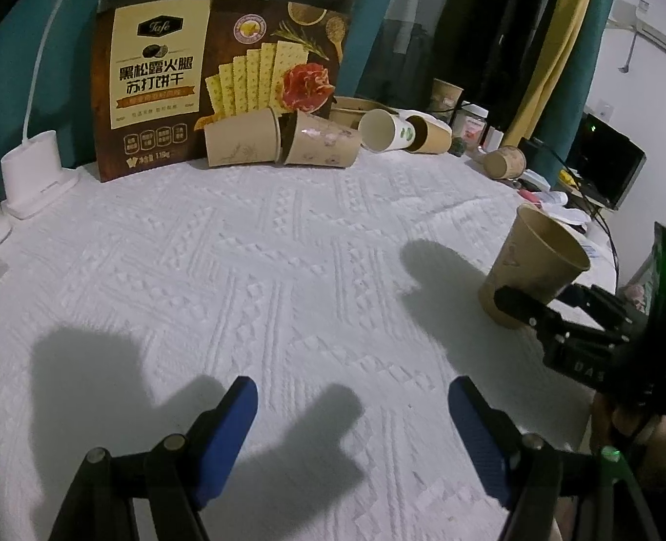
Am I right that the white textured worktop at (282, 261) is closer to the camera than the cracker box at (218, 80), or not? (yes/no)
Yes

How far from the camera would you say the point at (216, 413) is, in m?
Roughly 0.086 meters

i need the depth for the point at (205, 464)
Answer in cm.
Roughly 6.5 centimeters

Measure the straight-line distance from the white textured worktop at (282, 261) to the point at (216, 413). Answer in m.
Roughly 0.149 meters

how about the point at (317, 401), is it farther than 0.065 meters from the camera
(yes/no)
Yes

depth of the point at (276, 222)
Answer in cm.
Roughly 26.1 centimeters

